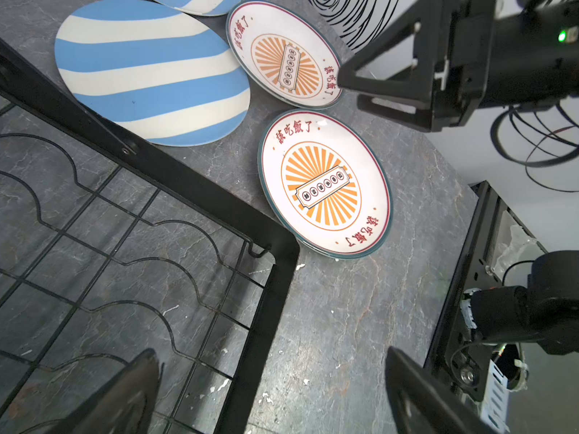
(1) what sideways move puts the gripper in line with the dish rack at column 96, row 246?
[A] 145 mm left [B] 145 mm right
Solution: A
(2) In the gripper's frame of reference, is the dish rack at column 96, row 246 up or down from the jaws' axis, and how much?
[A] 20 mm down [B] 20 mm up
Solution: A
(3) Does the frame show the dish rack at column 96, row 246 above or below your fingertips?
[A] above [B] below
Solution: A
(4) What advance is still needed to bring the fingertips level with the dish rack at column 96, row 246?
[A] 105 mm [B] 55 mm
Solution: A
